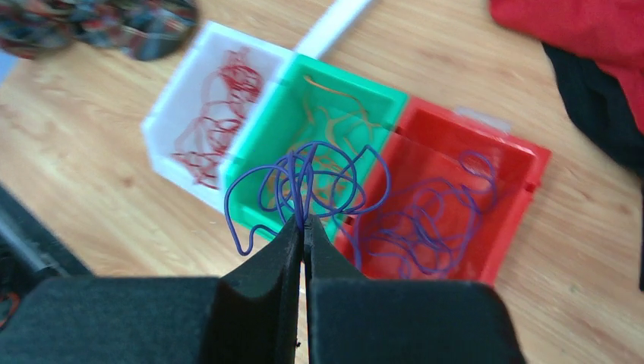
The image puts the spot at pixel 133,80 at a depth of 477 millimetres.
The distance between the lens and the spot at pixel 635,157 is 288 millimetres.
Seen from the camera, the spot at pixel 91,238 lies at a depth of 427 millimetres.
